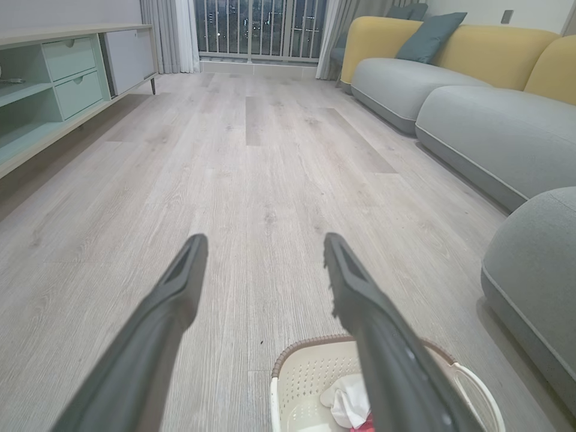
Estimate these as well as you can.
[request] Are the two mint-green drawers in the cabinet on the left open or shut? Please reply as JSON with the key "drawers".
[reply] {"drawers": "shut"}
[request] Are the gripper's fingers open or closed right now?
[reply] Open.
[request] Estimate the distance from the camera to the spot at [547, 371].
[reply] 0.58 m
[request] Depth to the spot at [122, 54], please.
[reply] 1.62 m
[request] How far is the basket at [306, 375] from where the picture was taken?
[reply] 0.52 m
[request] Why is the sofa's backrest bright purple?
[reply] It's yellow, not purple.
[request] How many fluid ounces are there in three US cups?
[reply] Three US cups equal 24 US fluid ounces.
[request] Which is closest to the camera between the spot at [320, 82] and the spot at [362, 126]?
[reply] The spot at [362, 126]
